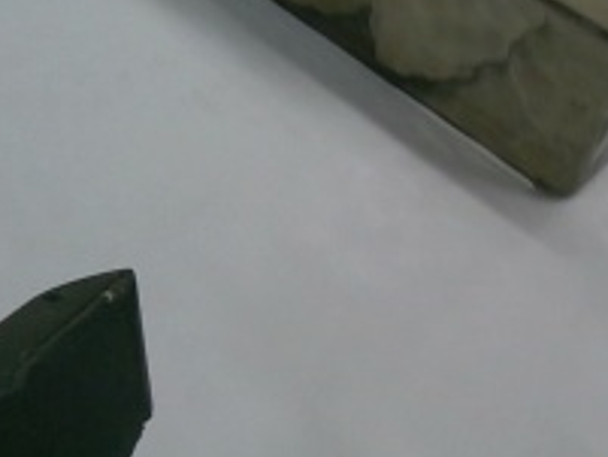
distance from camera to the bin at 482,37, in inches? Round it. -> 8 in
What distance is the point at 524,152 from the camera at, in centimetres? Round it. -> 23 cm
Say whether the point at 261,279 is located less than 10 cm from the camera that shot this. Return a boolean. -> false
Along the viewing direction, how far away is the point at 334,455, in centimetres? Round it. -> 19 cm
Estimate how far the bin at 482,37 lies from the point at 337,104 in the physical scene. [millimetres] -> 75 mm
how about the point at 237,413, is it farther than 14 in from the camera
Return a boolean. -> false
